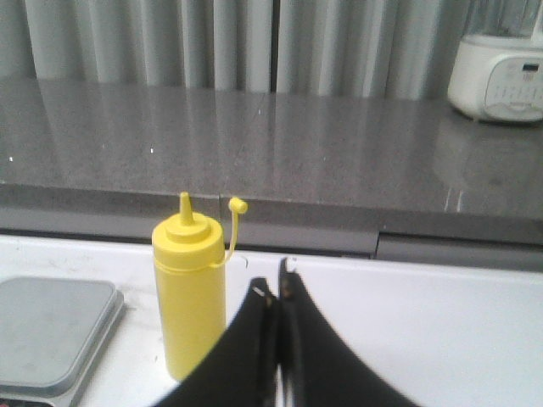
How far off is the scale at (51, 335) from whoever took this picture?
A. 274.9 cm B. 77.8 cm C. 146.3 cm D. 41.4 cm
-> D
Say whether the spot at (28, 388) is located less than 80 cm from the camera that shot this.
A. Yes B. No
-> A
Estimate the camera's range to the seasoning bottle at (191, 289).
A. 56.7 cm B. 35.5 cm C. 90.4 cm
-> B
What distance separates the white appliance at (498, 76) from the camera?
A. 49.7 cm B. 85.4 cm
-> B
If you measured from the camera, would the spot at (337, 205) or the spot at (282, 145) be closer?
A. the spot at (282, 145) B. the spot at (337, 205)
-> B
distance from camera to the spot at (463, 42)?
A. 276.4 cm B. 163.0 cm C. 468.9 cm D. 96.1 cm
-> D
Depth of the spot at (286, 30) minus depth of the spot at (73, 322)?
A. 29.6 cm B. 43.5 cm C. 63.9 cm D. 20.1 cm
-> C
The spot at (339, 327): more than 70 cm from the lens or not?
A. No B. Yes
-> A
